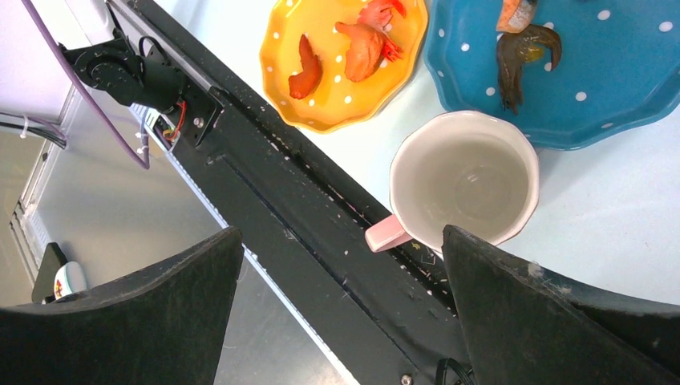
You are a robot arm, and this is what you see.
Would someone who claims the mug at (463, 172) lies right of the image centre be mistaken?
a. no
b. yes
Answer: a
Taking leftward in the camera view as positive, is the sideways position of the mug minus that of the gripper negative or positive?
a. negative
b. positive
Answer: a
